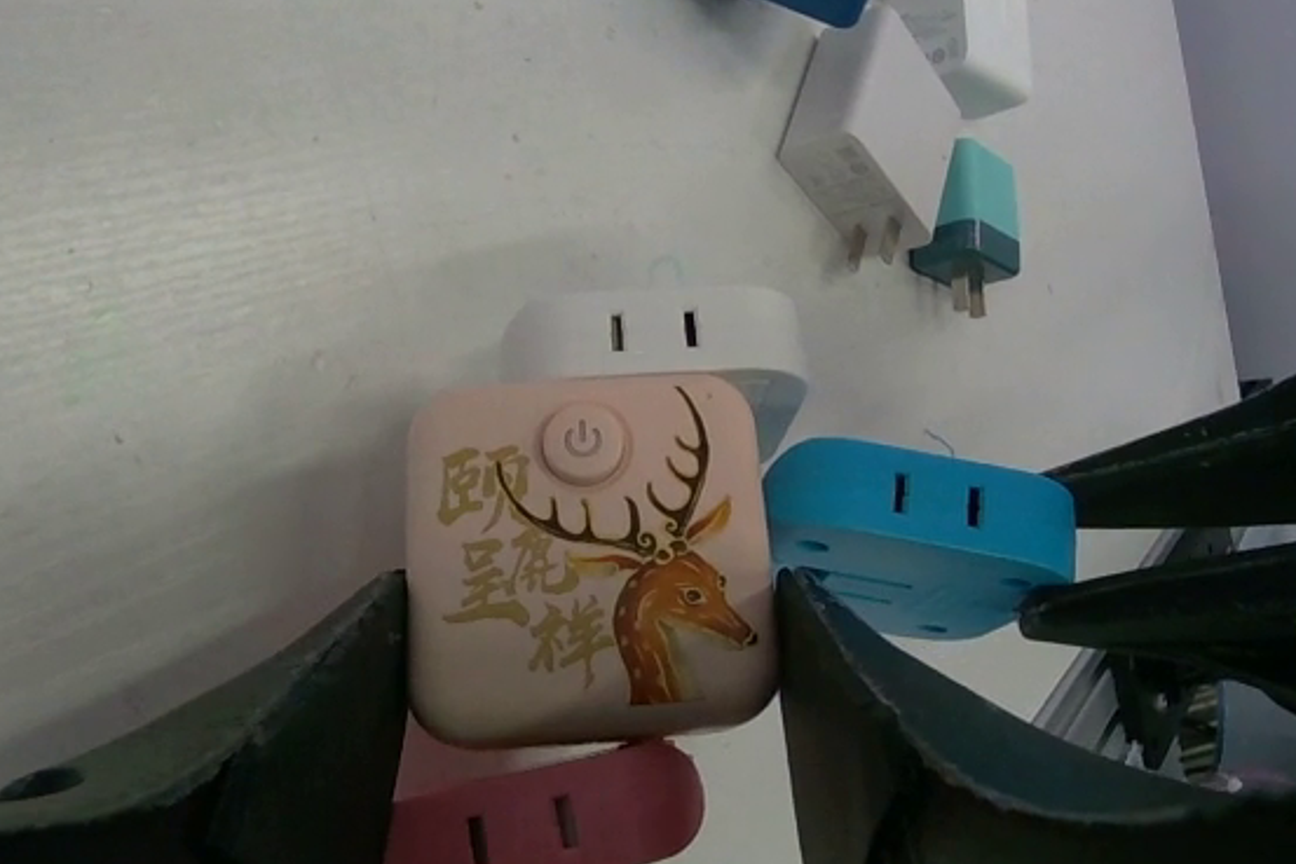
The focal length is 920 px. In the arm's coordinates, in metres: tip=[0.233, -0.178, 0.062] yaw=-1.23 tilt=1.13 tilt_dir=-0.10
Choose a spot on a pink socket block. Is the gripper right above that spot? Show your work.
Pink socket block: pixel (594, 577)
Going straight down, the gripper lands at: (602, 584)
Error right in the picture ~ -0.009 m
Error up in the picture ~ 0.001 m
Picture right, in the arm's axes = (cos(yaw), sin(yaw)) = (cos(-1.23), sin(-1.23)) = (0.334, -0.942)
Picture up, in the arm's axes = (-sin(yaw), cos(yaw)) = (0.942, 0.334)
Move = error right * picture right + error up * picture up = -0.009 * (0.334, -0.942) + 0.001 * (0.942, 0.334) = (-0.002, 0.009) m
Goal = tip + move = (0.233, -0.178) + (-0.002, 0.009) = (0.231, -0.169) m
Length of the move = sqrt((-0.002)**2 + 0.009**2) = 0.009 m
Lined up (within 0.02 m)? 0.009 < 0.02, so yes
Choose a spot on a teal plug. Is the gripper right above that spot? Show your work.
Teal plug: pixel (973, 251)
Going straight down, the gripper lands at: (602, 584)
Error right in the picture ~ 0.199 m
Error up in the picture ~ 0.109 m
Picture right, in the arm's axes = (cos(yaw), sin(yaw)) = (cos(-1.23), sin(-1.23)) = (0.334, -0.942)
Picture up, in the arm's axes = (-sin(yaw), cos(yaw)) = (0.942, 0.334)
Move = error right * picture right + error up * picture up = 0.199 * (0.334, -0.942) + 0.109 * (0.942, 0.334) = (0.169, -0.151) m
Goal = tip + move = (0.233, -0.178) + (0.169, -0.151) = (0.402, -0.329) m
Length of the move = sqrt(0.169**2 + (-0.151)**2) = 0.227 m
Lined up (within 0.02 m)? 0.227 >= 0.02, so no
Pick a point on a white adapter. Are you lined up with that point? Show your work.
White adapter: pixel (734, 333)
Going straight down, the gripper lands at: (602, 584)
Error right in the picture ~ 0.020 m
Error up in the picture ~ 0.043 m
Picture right, in the arm's axes = (cos(yaw), sin(yaw)) = (cos(-1.23), sin(-1.23)) = (0.334, -0.942)
Picture up, in the arm's axes = (-sin(yaw), cos(yaw)) = (0.942, 0.334)
Move = error right * picture right + error up * picture up = 0.020 * (0.334, -0.942) + 0.043 * (0.942, 0.334) = (0.047, -0.004) m
Goal = tip + move = (0.233, -0.178) + (0.047, -0.004) = (0.280, -0.182) m
Length of the move = sqrt(0.047**2 + (-0.004)**2) = 0.047 m
Lined up (within 0.02 m)? 0.047 >= 0.02, so no
